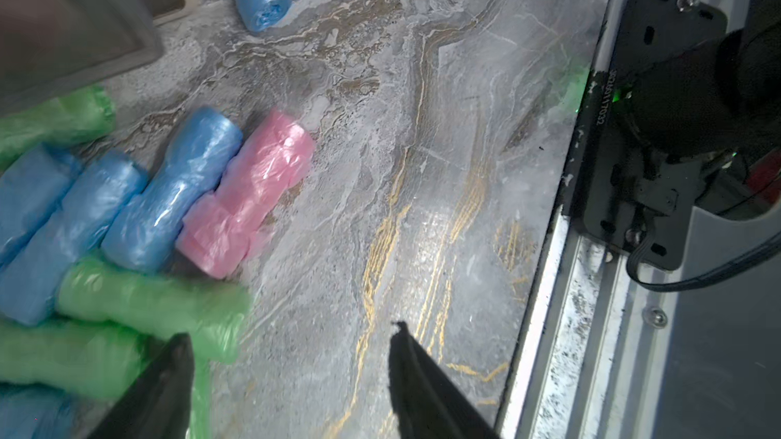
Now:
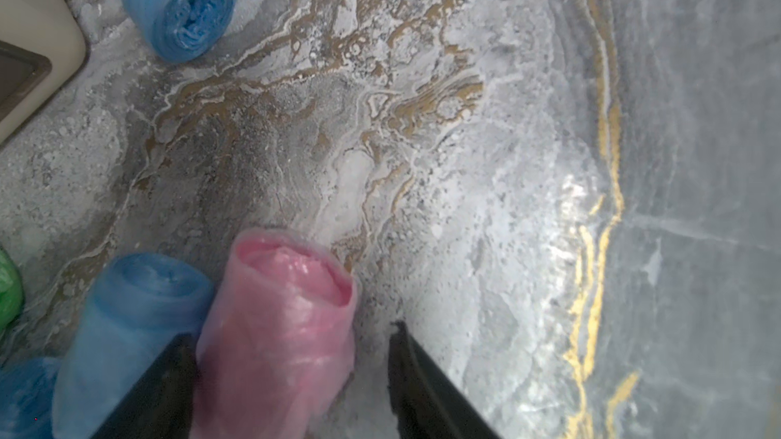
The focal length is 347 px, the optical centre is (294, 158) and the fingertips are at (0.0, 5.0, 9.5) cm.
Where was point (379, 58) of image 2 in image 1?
[341, 60]
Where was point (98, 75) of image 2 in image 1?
[195, 21]
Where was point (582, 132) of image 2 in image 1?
[410, 112]
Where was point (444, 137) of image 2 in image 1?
[360, 100]
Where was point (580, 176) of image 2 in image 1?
[406, 128]
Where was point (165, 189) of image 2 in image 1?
[222, 89]
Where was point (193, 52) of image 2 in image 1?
[258, 28]
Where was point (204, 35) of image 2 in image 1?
[266, 22]
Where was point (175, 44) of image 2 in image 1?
[254, 21]
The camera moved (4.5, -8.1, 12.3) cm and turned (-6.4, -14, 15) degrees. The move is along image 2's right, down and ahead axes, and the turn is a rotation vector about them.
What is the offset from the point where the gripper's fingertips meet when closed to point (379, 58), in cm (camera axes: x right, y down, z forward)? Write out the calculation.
Match in image 1: (341, 60)
Lens distortion: small, but non-square pixels can throw off triangulation
Depth ≈ 11.7 cm
Right of the camera ≈ 2.9 cm
Down from the camera ≈ -3.2 cm
Offset = (right, down, depth) - fingertips = (2.9, -3.2, 11.7) - (0.0, 5.0, 9.5) = (2.9, -8.2, 2.2) cm
Would closing now pinch that exact spot? no
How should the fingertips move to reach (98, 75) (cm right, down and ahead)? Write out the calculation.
Match in image 1: (195, 21)
Lens distortion: small
Without the rotation = (195, 21) rotated by (6.4, 14, -15) degrees = (243, 3)
Shift in x = 243 - 98 = 145 px
Pixels from centre = 243 - 294 = -51 px
Depth = (focal length * move right - pixels from centre * move ahead) / shift = (347 * 4.5 - (-51) * 12.3) / 145 = (1561.5 - (-627.3)) / 145 = 2188.8 / 145 = 15.1 cm
Right of the camera ≈ -8.5 cm
Down from the camera ≈ -3.4 cm
Offset = (right, down, depth) - fingertips = (-8.5, -3.4, 15.1) - (0.0, 5.0, 9.5) = (-8.5, -8.4, 5.6) cm
Would closing now pinch that exact spot? no
